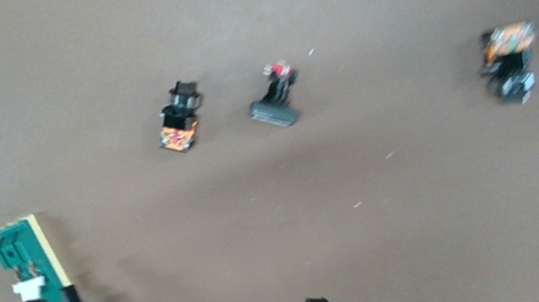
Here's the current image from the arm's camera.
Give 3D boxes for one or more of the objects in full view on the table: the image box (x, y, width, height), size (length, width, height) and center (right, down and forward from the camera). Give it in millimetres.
grey toy with red top: [250, 60, 50, 67], [64, 50, 32], [11, -63, 484] mm

